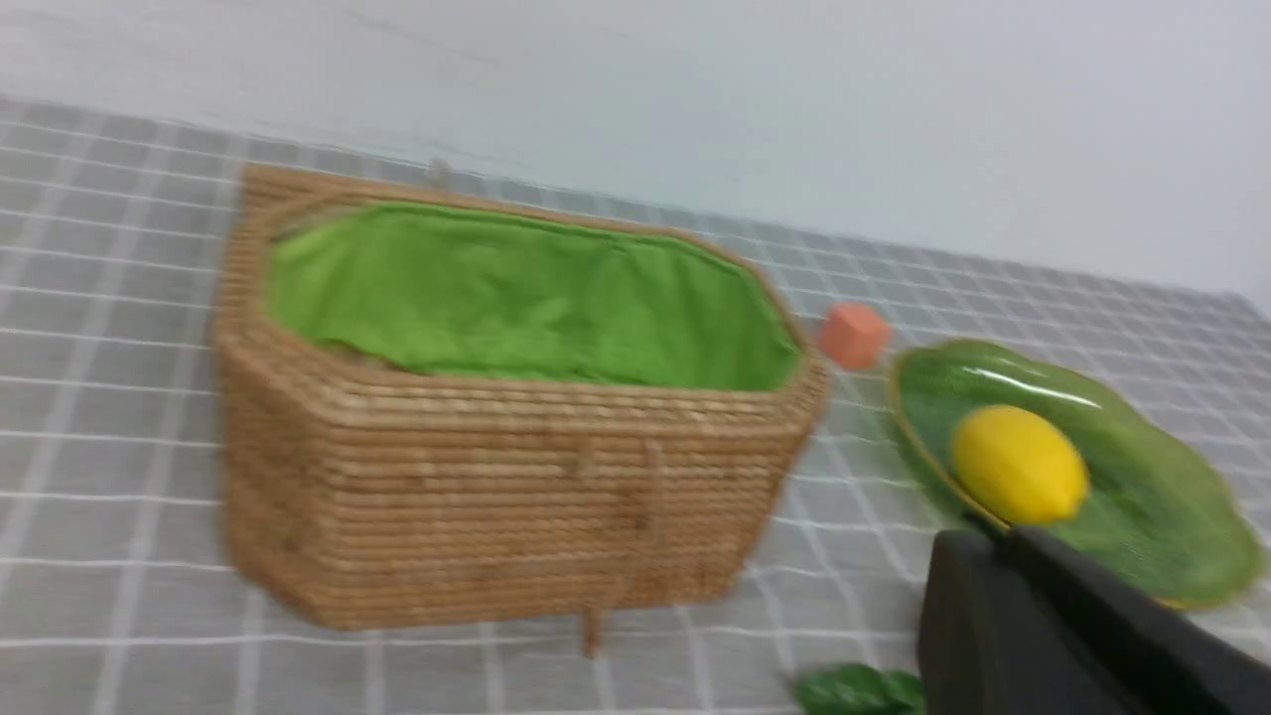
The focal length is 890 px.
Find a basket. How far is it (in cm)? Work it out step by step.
Pixel: (515, 477)
Edge pixels: (218, 383), (790, 469)
Apparent size = √((790 - 218)² + (469 - 383)²) = 578 px
Physical size ≈ 24.4 cm
Distance from the camera = focal length · physical size / apparent size = 890 · 24.4 / 578 = 37.6 cm
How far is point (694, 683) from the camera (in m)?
0.42
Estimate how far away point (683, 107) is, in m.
0.75
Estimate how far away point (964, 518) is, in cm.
58.8
